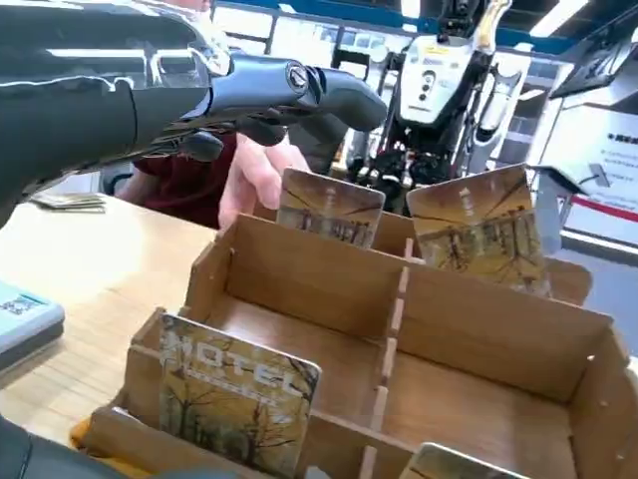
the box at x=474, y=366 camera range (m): 0.243
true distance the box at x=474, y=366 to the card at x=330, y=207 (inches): 4.8
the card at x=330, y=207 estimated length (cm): 5.5
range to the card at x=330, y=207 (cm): 23.7
